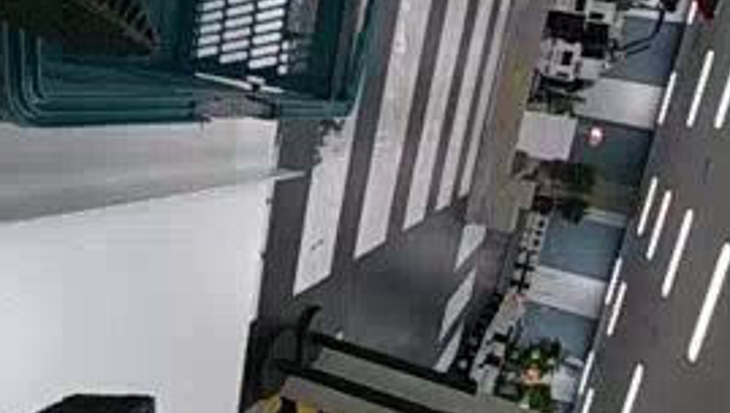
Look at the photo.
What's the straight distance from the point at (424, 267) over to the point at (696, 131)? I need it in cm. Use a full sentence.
Between the point at (424, 267) and the point at (696, 131), the distance is 618 cm.
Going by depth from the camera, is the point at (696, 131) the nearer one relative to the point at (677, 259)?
Nope
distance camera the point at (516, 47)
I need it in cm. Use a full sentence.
Measured from the camera, the point at (516, 47) is 678 cm away.
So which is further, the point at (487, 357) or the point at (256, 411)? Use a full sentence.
Between the point at (487, 357) and the point at (256, 411), the more distant from the lens is the point at (487, 357).
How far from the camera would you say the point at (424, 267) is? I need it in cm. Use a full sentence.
In this image, the depth of the point at (424, 267) is roughly 526 cm.
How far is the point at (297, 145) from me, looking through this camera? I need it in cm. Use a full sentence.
The point at (297, 145) appears at a camera distance of 242 cm.
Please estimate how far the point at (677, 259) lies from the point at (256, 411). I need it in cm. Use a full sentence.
A string stretched from the point at (677, 259) to the point at (256, 411) would measure 701 cm.
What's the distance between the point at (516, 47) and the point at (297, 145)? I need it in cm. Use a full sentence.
The Euclidean distance from the point at (516, 47) to the point at (297, 145) measures 505 cm.
